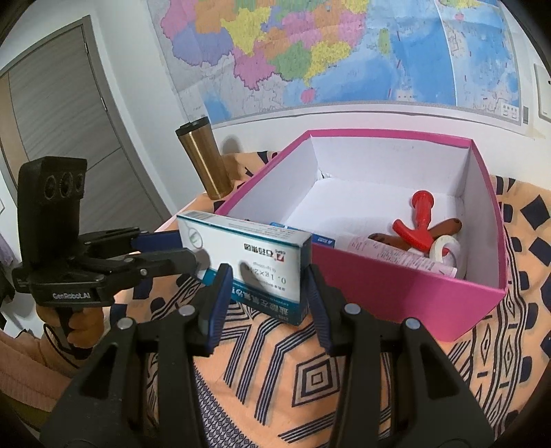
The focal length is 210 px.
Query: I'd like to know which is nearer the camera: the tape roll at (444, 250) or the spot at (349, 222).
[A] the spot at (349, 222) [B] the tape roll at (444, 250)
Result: [B] the tape roll at (444, 250)
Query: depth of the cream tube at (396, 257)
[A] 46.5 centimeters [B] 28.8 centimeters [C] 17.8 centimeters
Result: [C] 17.8 centimeters
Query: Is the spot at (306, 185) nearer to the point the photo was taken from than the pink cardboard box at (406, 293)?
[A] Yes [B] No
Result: [B] No
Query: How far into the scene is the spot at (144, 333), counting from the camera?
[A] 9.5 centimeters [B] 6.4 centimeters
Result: [B] 6.4 centimeters
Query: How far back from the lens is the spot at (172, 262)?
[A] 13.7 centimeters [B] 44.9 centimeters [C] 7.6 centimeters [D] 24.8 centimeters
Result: [A] 13.7 centimeters
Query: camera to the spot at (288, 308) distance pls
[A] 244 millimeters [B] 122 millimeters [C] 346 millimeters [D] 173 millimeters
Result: [B] 122 millimeters
